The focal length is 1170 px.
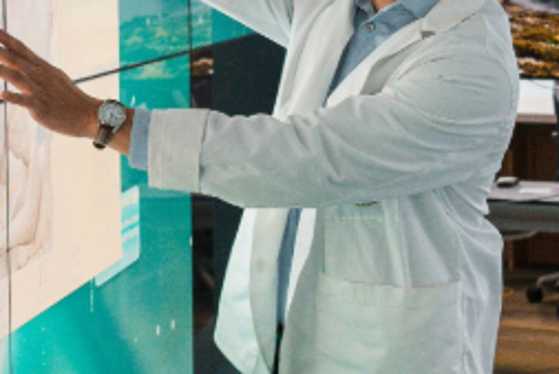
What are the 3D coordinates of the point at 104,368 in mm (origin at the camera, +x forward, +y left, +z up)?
(2367, 340, -354)

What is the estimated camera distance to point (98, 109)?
131 centimetres

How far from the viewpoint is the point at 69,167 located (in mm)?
2136

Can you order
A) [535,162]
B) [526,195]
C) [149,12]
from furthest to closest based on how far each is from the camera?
[535,162], [526,195], [149,12]

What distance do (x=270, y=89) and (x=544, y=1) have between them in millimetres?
1481

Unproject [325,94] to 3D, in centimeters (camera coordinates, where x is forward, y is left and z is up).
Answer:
(165, -7, 13)

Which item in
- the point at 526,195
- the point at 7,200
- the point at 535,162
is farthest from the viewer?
the point at 535,162

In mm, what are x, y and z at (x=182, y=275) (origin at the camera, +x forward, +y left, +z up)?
(2750, 222, -202)

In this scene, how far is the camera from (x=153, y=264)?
2571mm

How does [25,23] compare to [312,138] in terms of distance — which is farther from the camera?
[25,23]

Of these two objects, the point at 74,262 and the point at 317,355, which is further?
the point at 74,262

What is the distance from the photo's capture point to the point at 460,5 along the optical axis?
1.58 metres

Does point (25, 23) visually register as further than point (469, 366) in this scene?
Yes

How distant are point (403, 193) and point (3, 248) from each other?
72cm

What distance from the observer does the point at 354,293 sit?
157 centimetres

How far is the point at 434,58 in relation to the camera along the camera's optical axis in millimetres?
1530

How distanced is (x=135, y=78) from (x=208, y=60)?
407 mm

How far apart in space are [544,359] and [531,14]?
142 cm

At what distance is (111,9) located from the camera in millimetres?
2267

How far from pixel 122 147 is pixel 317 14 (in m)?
0.50

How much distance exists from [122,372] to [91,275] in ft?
0.95

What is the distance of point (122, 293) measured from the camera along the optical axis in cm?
241

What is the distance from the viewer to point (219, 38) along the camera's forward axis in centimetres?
284
